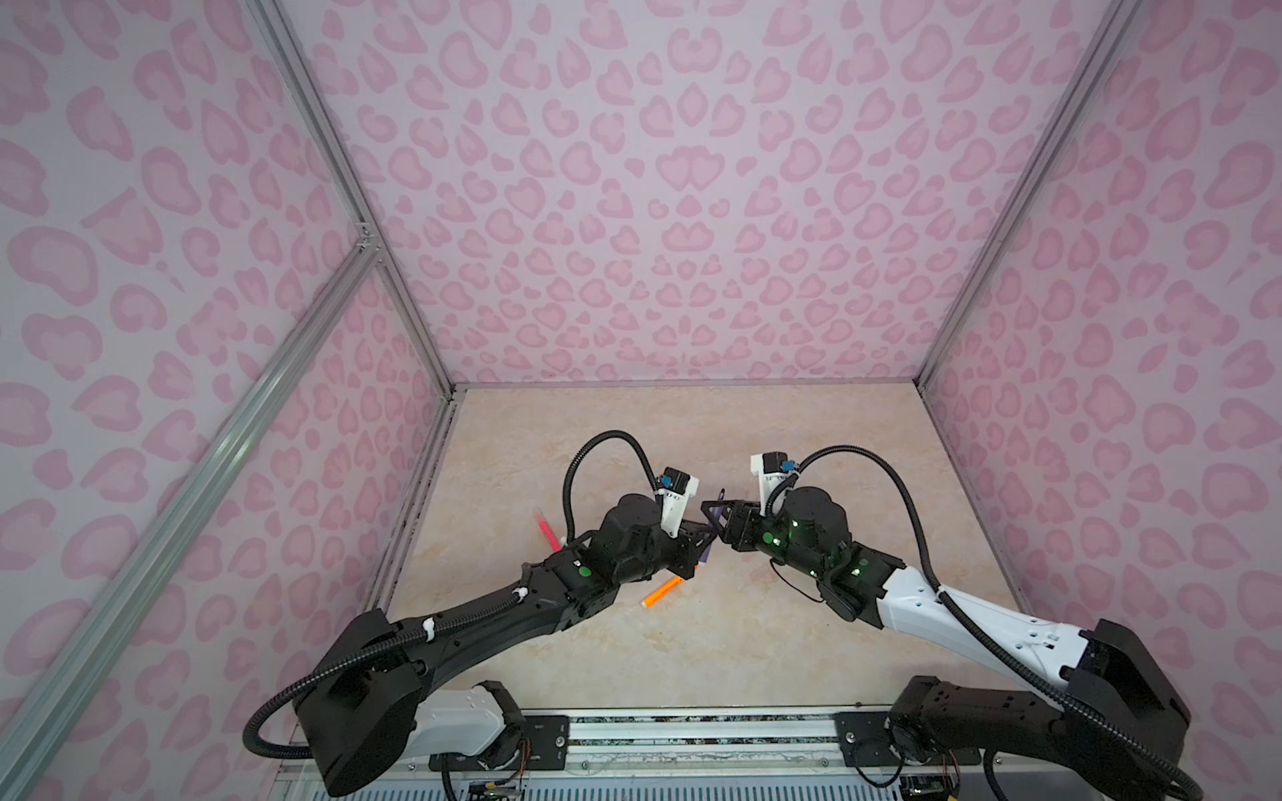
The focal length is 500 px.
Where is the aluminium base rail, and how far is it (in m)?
(601, 742), 0.762 m
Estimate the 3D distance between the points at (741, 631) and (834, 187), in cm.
81.1
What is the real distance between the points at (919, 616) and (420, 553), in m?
0.85
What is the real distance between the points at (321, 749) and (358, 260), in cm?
77.9
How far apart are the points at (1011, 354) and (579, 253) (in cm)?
87.7
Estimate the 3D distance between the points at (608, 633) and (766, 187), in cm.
84.4
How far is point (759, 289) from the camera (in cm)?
107.4
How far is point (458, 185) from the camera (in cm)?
90.0
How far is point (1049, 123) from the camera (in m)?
0.82
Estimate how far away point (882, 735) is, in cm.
75.1
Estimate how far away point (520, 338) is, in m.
1.16
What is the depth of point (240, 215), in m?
0.68
